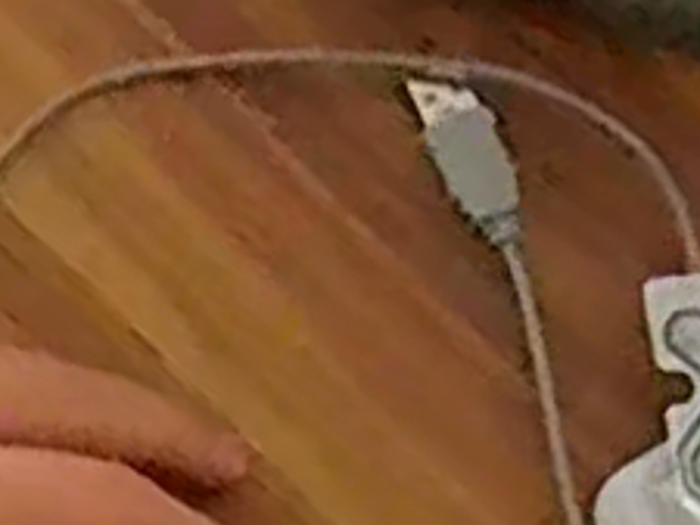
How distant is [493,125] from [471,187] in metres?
0.014

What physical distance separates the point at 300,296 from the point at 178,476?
2.16 inches

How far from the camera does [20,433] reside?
0.289 meters

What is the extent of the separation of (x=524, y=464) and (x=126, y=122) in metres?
0.108

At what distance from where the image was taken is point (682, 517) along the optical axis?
0.336m

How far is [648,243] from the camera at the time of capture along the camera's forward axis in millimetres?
361

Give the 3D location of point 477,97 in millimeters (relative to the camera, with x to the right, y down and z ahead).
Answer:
(27, -35, 372)

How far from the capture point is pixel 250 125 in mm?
371

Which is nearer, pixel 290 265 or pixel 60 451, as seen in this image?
pixel 60 451

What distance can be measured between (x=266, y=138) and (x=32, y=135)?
0.162ft

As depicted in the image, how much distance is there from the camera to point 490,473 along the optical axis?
0.362 metres

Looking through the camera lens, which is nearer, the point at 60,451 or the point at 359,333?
the point at 60,451

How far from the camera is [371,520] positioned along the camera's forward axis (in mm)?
362

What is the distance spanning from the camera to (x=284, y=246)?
37.0 cm

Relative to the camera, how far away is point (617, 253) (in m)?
0.362

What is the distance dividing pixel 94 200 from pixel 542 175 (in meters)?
0.093

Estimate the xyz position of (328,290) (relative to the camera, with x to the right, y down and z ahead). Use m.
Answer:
(-0.005, 0.006, 0.369)

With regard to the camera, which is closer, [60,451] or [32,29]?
[60,451]

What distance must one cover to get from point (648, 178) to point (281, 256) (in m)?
0.077

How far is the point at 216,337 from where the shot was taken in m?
0.368

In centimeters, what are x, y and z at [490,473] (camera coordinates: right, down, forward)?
(2.8, 4.2, 36.2)
